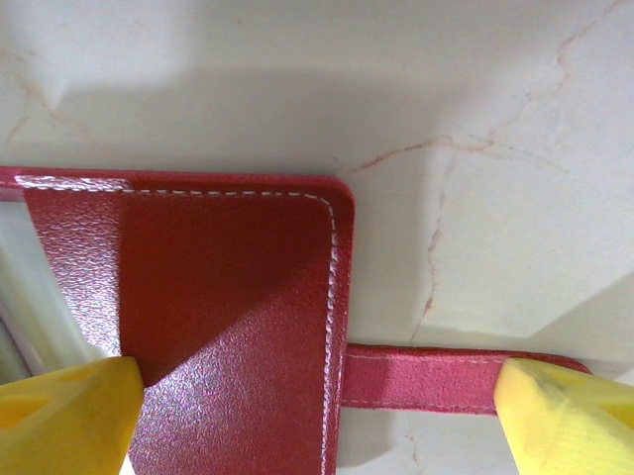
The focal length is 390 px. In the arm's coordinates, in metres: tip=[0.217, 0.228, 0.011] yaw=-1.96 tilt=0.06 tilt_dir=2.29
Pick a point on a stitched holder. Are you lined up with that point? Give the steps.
Stitched holder: pixel (228, 297)
Going straight down, the gripper lands at: (320, 376)
Error right in the image ≈ -0.019 m
Error up in the image ≈ 0.026 m
Image right, in the arm's axes = (cos(yaw), sin(yaw)) = (cos(-1.96), sin(-1.96)) = (-0.379, -0.925)
Image up, in the arm's axes = (-sin(yaw), cos(yaw)) = (0.925, -0.379)
Move = error right × image right + error up × image up = -0.019 × (-0.379, -0.925) + 0.026 × (0.925, -0.379) = (0.031, 0.008) m
Goal = tip + move = (0.217, 0.228) + (0.031, 0.008) = (0.248, 0.236) m
Distance to move = √(0.031² + 0.008²) = 0.032 m
Lined up (within 0.02 m)? 0.032 ≥ 0.02, so no
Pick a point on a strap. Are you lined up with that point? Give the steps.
Strap: pixel (436, 382)
Going straight down, the gripper lands at: (320, 376)
Error right in the image ≈ 0.027 m
Error up in the image ≈ -0.001 m
Image right, in the arm's axes = (cos(yaw), sin(yaw)) = (cos(-1.96), sin(-1.96)) = (-0.379, -0.925)
Image up, in the arm's axes = (-sin(yaw), cos(yaw)) = (0.925, -0.379)
Move = error right × image right + error up × image up = 0.027 × (-0.379, -0.925) + (-0.001) × (0.925, -0.379) = (-0.011, -0.025) m
Goal = tip + move = (0.217, 0.228) + (-0.011, -0.025) = (0.206, 0.203) m
Distance to move = √((-0.011)² + (-0.025)²) = 0.027 m
Lined up (within 0.02 m)? 0.027 ≥ 0.02, so no
